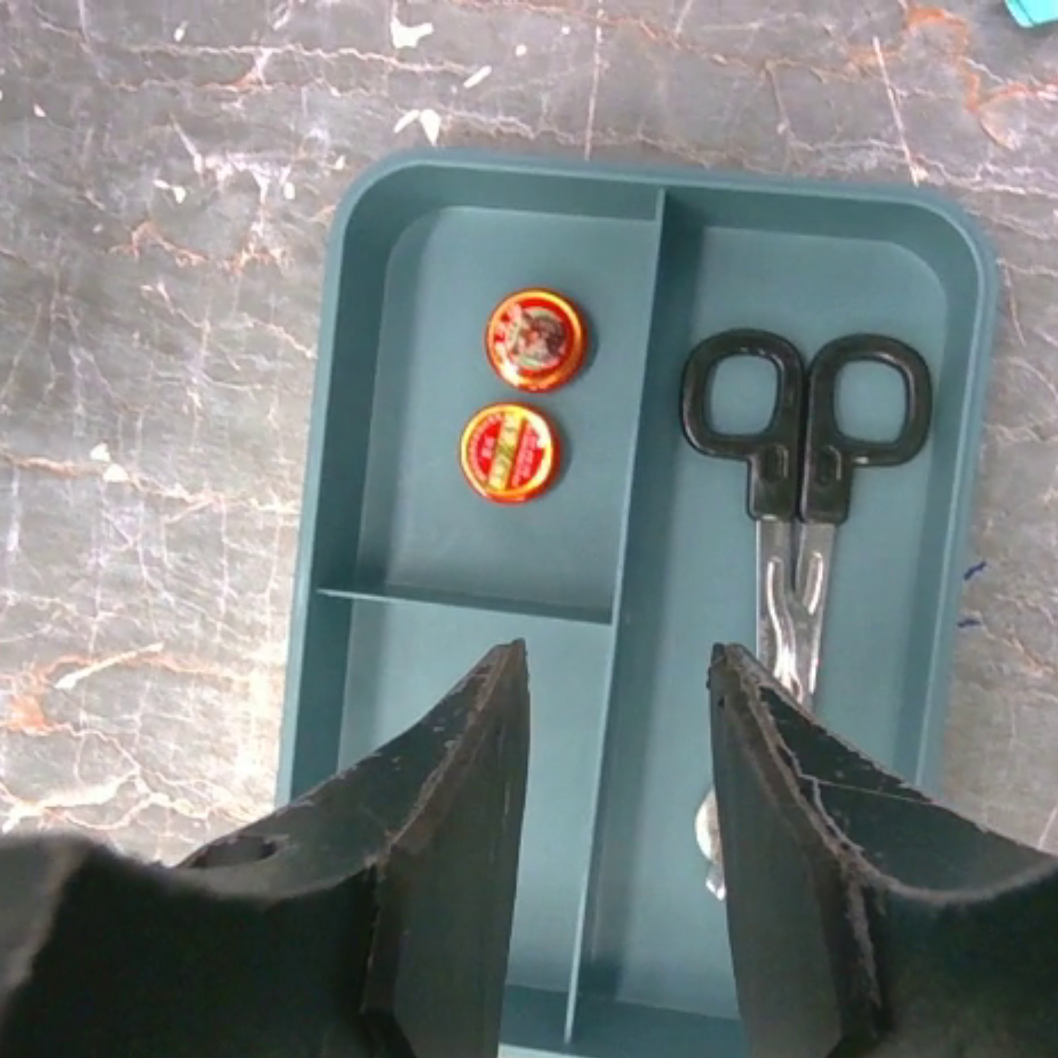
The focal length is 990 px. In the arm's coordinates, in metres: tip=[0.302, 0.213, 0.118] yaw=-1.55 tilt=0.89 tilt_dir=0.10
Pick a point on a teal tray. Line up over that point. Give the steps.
Teal tray: pixel (602, 570)
Spot straight below the gripper: (659, 614)
Offset right in the picture ≈ -0.015 m
Offset up in the picture ≈ 0.011 m
Picture right, in the arm's axes = (cos(yaw), sin(yaw)) = (cos(-1.55), sin(-1.55)) = (0.021, -1.000)
Picture up, in the arm's axes = (-sin(yaw), cos(yaw)) = (1.000, 0.021)
Move = offset right × picture right + offset up × picture up = -0.015 × (0.021, -1.000) + 0.011 × (1.000, 0.021) = (0.011, 0.015) m
New position = tip + move = (0.302, 0.213) + (0.011, 0.015) = (0.313, 0.228) m
Distance to move = √(0.011² + 0.015²) = 0.019 m
Already lined up (within 0.02 m)? 0.019 < 0.02, so yes
